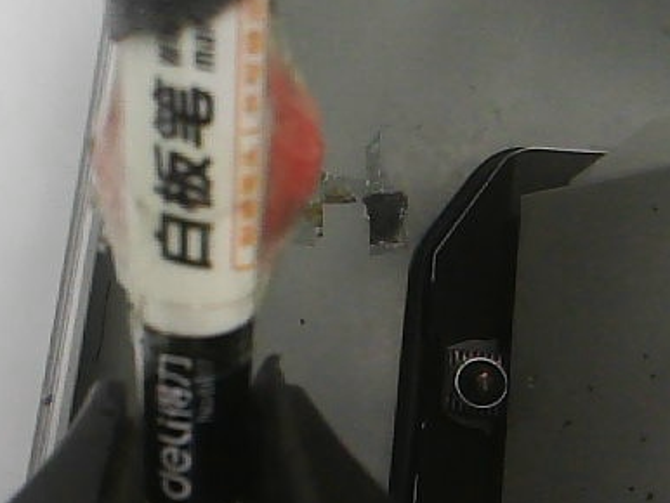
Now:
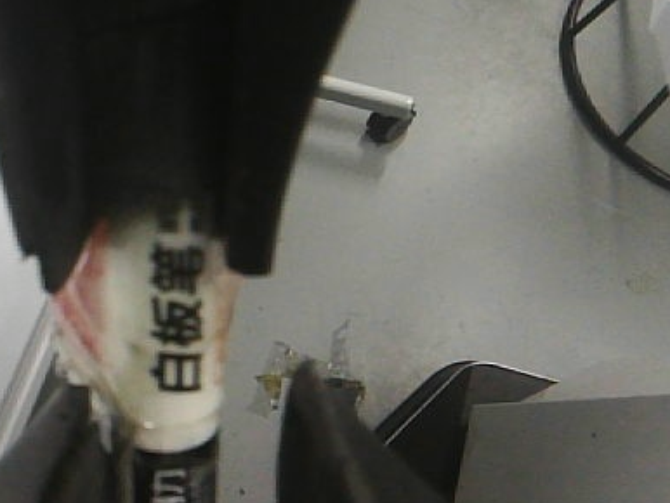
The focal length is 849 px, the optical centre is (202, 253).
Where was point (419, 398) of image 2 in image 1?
[463, 196]
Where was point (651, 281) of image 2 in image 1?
out of view
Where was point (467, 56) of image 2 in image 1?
out of view
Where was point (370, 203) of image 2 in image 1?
[382, 3]
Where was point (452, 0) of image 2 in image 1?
out of view
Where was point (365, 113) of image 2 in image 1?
out of view
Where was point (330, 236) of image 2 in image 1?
[346, 48]
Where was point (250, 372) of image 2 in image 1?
hidden
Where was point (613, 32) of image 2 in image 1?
out of view
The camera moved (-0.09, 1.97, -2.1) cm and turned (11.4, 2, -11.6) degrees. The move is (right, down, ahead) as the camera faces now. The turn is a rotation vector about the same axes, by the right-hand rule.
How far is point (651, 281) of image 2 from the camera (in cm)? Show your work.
Same point in image 1: out of view, so can't triangulate
Depth by eye ~ 118.7 cm
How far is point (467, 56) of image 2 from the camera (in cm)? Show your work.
Same point in image 1: out of view, so can't triangulate
Depth by eye ~ 134.7 cm
